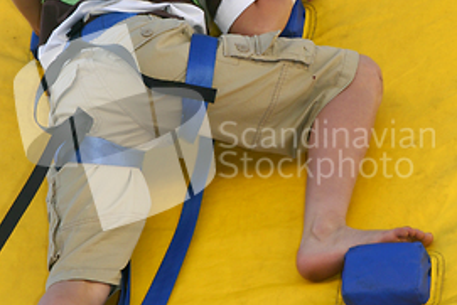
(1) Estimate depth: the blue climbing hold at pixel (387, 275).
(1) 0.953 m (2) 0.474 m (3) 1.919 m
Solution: 3
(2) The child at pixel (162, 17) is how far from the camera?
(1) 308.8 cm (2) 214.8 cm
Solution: 2
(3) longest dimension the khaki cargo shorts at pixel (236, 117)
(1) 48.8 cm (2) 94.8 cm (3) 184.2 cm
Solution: 1
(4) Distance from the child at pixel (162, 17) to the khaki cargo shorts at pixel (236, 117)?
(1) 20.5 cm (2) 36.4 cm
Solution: 1
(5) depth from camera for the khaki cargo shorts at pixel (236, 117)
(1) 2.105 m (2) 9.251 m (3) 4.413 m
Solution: 1
